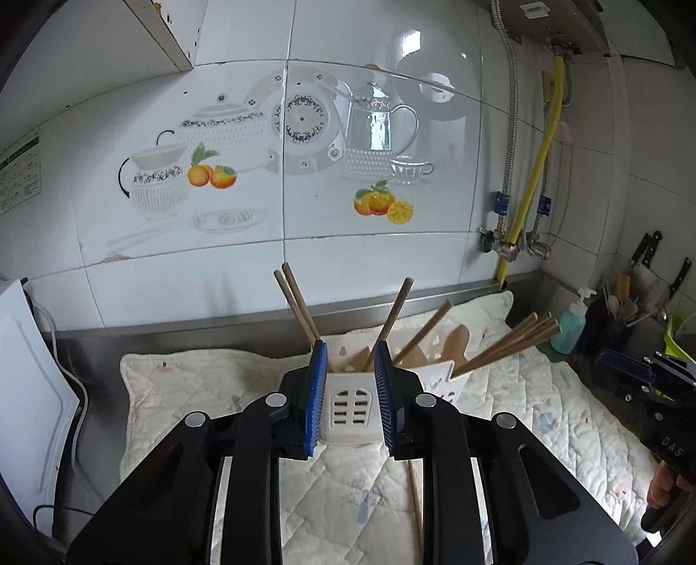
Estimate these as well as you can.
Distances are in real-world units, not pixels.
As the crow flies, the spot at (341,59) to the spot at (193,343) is 45.3 centimetres.
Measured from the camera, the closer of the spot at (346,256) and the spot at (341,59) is the spot at (341,59).
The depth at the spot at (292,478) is 25.2 centimetres.
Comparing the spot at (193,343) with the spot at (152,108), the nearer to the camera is the spot at (152,108).
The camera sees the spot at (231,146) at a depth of 27.8 centimetres.
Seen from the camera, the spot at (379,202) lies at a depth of 38.0 centimetres.
